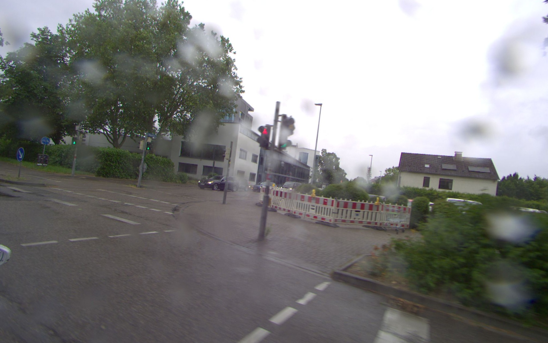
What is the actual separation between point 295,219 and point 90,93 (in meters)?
24.7

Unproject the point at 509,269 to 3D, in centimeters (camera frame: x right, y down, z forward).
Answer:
(320, 120, 386)

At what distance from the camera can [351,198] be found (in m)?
14.5

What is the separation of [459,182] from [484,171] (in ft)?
13.5

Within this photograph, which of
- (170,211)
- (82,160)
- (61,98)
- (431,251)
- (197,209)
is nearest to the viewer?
(431,251)

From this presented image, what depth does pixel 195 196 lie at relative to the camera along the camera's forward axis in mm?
18284

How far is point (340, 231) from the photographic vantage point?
10.6 meters

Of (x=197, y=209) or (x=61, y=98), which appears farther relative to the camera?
(x=61, y=98)

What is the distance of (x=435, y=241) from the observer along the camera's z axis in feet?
15.7

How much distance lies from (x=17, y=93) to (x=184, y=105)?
16.6m

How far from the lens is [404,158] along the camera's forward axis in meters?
53.4

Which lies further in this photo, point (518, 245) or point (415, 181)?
point (415, 181)

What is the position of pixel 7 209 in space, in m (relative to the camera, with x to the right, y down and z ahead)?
(-6.60, 0.71, 6.96)

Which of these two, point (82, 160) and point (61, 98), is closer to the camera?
point (82, 160)

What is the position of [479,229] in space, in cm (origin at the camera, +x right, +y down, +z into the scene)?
(321, 75, 442)

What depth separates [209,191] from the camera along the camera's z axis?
948 inches

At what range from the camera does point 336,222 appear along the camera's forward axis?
11.2 m

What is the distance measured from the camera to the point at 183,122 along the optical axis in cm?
3115

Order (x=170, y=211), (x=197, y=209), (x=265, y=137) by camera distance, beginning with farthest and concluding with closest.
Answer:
(x=197, y=209)
(x=170, y=211)
(x=265, y=137)

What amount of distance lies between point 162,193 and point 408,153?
50.8 meters

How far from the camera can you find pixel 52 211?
24.7 feet

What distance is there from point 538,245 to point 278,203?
1049 centimetres

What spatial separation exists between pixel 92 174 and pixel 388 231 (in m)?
23.9
